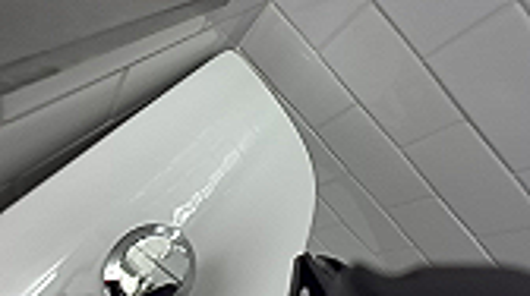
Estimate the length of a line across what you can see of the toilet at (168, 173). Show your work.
Actual span: about 23.2 cm
Endpoints: (61, 173), (310, 173)
Apparent span = 310 - 61 = 249 px
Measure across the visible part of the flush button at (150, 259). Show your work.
Actual span: about 5.8 cm
Endpoints: (108, 259), (194, 259)
Apparent span = 194 - 108 = 86 px
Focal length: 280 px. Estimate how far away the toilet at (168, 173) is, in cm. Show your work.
Distance from the camera = focal length * actual span / apparent span = 280 * 23.2 / 249 = 26.1 cm
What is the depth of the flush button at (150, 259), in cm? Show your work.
Distance from the camera = focal length * actual span / apparent span = 280 * 5.8 / 86 = 18.9 cm
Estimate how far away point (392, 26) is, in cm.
28.3
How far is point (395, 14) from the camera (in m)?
0.28
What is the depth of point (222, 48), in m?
0.35
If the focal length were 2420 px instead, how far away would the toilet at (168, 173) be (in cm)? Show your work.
Distance from the camera = focal length * actual span / apparent span = 2420 * 23.2 / 249 = 225.5 cm
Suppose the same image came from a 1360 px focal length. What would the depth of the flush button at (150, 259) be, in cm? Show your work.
Distance from the camera = focal length * actual span / apparent span = 1360 * 5.8 / 86 = 91.7 cm
